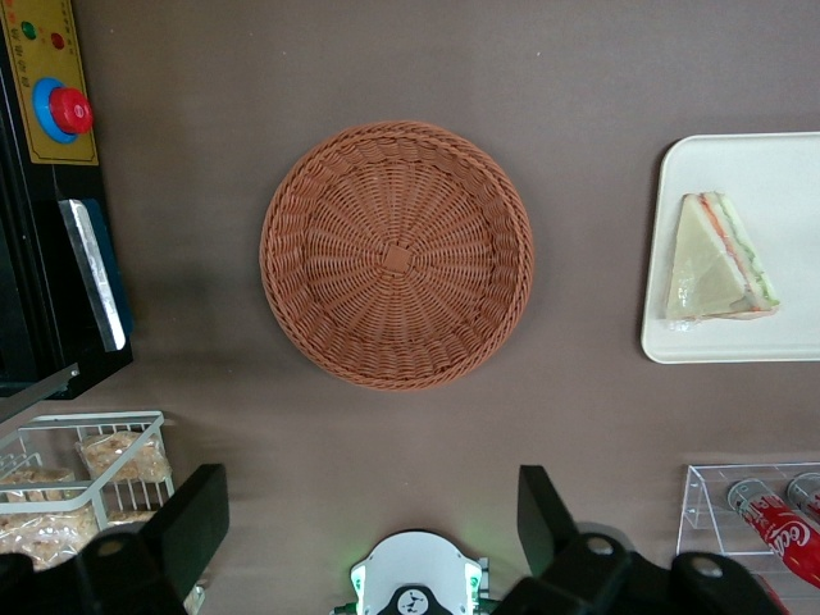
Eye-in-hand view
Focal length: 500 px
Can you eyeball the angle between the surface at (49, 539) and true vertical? 84°
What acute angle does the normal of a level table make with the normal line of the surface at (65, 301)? 87°
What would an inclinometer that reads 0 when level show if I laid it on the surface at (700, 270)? 78°
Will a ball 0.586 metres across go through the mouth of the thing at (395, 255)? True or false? False
